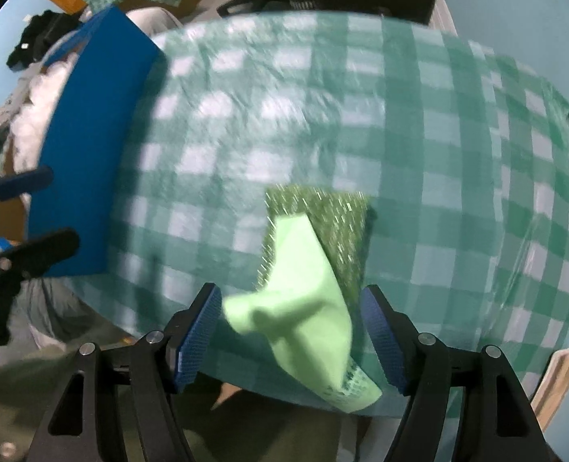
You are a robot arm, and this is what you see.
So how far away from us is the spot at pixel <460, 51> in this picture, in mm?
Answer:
160 millimeters.
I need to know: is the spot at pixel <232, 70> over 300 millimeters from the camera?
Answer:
No.
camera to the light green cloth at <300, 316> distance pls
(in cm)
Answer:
15.0 centimeters.
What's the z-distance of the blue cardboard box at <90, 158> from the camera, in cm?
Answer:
19.5 centimeters.
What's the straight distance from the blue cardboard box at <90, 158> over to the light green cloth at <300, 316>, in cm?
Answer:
25.4 centimeters.
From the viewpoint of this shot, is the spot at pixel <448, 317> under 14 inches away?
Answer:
Yes.
